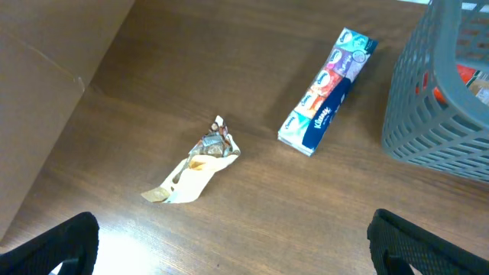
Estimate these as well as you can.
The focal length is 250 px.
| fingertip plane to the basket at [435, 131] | 0.19 m |
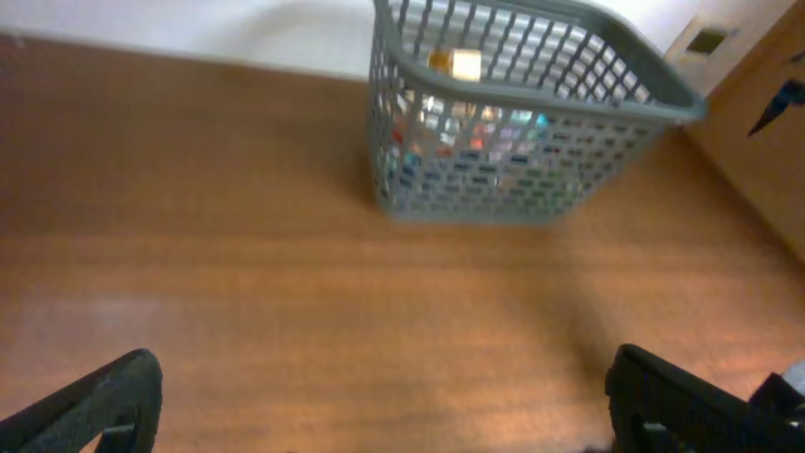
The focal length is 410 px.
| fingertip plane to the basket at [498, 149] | 0.43 m |
